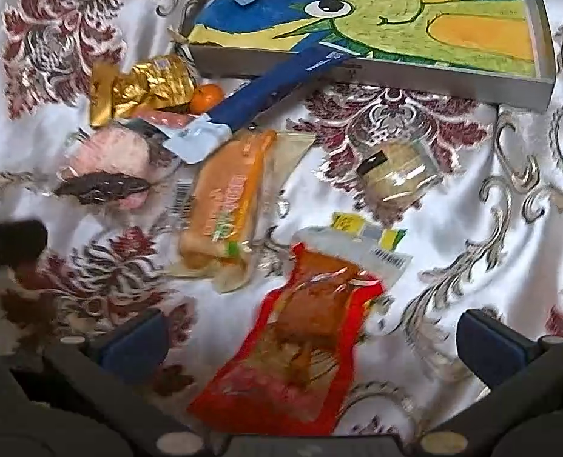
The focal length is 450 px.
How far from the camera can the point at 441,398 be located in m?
0.224

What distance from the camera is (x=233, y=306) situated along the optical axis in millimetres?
288

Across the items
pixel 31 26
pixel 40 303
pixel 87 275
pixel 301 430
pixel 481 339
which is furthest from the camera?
pixel 31 26

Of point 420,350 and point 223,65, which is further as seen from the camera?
point 223,65

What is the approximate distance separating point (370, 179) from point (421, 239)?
0.197 feet

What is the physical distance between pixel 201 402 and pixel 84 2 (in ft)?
1.356

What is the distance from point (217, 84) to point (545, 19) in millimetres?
352

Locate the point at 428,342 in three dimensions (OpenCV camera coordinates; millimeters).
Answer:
(84, 67, 245)

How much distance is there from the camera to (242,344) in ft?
0.880

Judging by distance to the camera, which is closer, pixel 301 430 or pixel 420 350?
pixel 301 430

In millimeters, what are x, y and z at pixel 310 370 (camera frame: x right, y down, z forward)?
(15, 77, 238)

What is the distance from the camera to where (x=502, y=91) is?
0.335 meters

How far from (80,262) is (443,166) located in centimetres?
29.5

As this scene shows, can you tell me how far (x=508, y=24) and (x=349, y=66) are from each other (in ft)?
0.703

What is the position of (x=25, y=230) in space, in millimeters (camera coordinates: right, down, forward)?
(-107, 2, 166)

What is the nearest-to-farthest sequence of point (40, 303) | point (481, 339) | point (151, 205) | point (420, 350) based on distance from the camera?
1. point (481, 339)
2. point (420, 350)
3. point (40, 303)
4. point (151, 205)

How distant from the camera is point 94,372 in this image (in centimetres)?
7.7

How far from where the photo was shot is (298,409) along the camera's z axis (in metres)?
0.223

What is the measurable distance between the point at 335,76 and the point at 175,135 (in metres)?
0.155

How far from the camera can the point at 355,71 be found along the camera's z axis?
375 millimetres

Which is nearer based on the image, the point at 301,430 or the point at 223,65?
the point at 301,430

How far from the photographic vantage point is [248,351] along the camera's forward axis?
26.0cm

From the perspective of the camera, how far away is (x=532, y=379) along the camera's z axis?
0.228 ft
